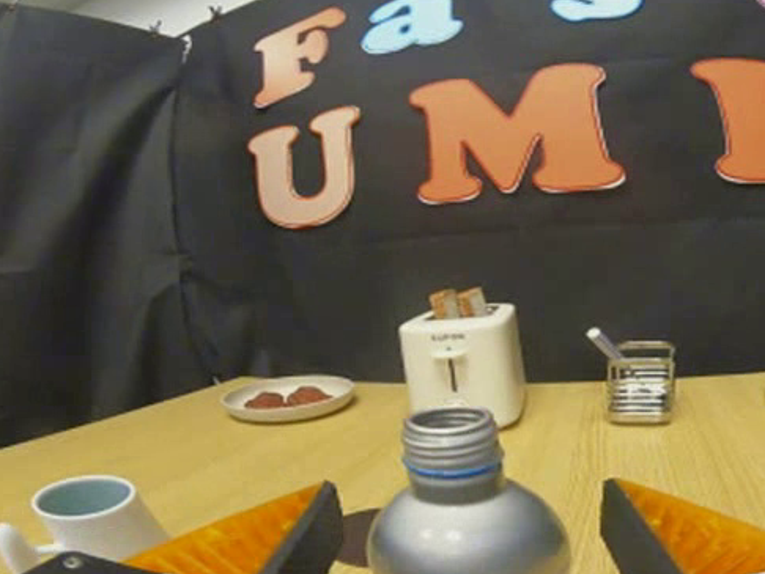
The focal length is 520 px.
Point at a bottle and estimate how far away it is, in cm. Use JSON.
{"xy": [468, 541], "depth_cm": 15.1}
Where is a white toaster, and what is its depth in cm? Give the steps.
Location: (461, 353)
Edge pixels: (407, 378), (522, 361)
Size in pixels = √((522 − 407)² + (378 − 361)²) = 116 px
Real size ≈ 14.8 cm
Depth = focal length × real size / size in pixels = 520 × 14.8 / 116 = 66.3 cm
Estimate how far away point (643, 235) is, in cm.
83.0
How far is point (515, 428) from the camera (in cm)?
63.8
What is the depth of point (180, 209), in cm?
113.2
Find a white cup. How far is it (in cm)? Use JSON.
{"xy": [98, 518], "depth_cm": 22.1}
